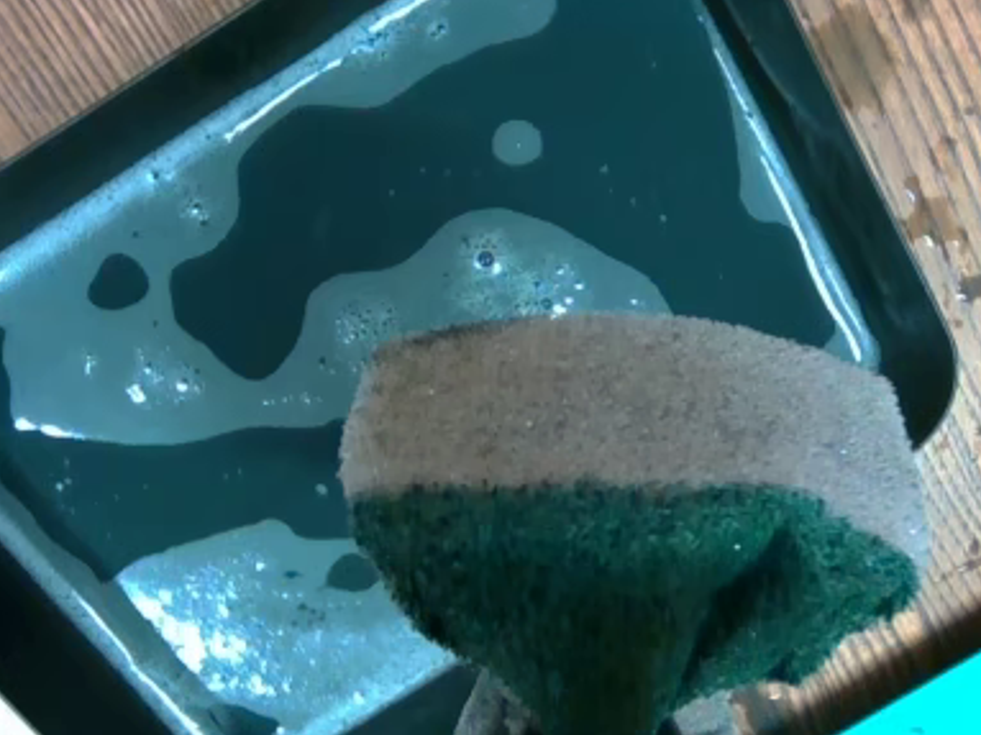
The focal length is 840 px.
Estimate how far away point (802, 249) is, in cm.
25.6
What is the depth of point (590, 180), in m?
0.24
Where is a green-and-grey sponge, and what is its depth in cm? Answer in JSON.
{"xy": [631, 477], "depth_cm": 7.2}
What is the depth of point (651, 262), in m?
0.25
